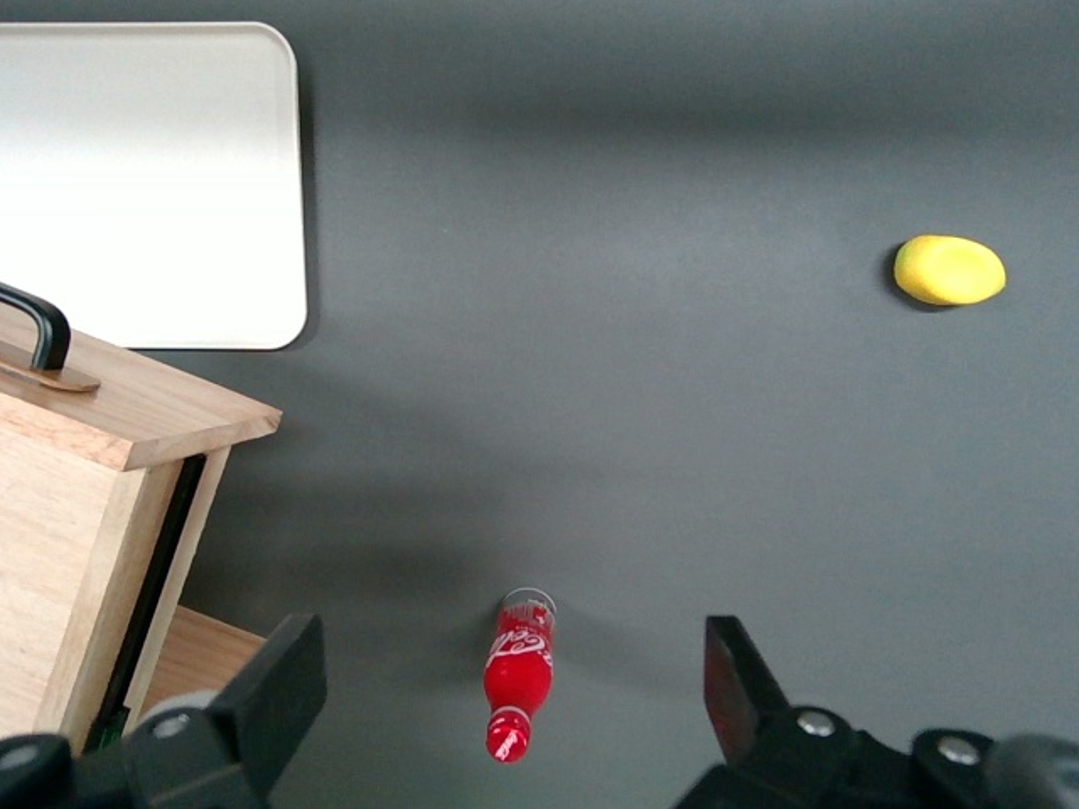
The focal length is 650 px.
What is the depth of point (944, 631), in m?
0.60
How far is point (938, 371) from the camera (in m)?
0.57
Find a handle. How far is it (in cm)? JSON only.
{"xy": [54, 332], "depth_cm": 30.8}
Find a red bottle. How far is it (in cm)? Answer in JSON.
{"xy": [518, 675], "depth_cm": 47.5}
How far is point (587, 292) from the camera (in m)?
0.57
